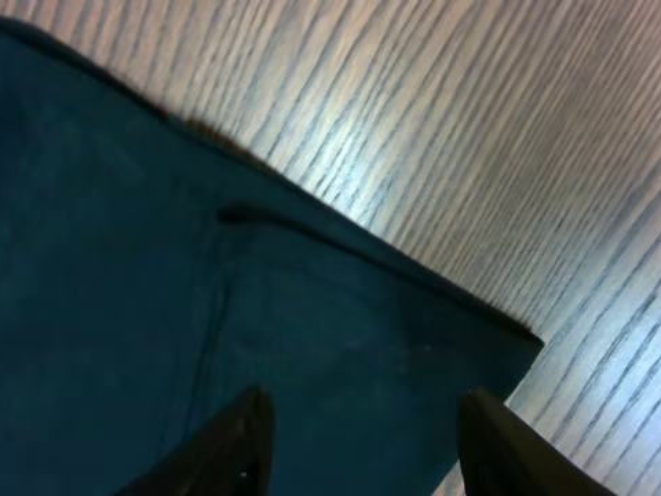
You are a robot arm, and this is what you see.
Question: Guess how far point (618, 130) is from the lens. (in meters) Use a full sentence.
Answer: Seen from the camera, point (618, 130) lies at a depth of 0.169 metres.

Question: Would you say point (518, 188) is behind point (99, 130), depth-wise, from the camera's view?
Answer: No.

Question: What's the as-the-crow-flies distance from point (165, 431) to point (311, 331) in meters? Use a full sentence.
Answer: The straight-line distance between point (165, 431) and point (311, 331) is 0.102 metres.

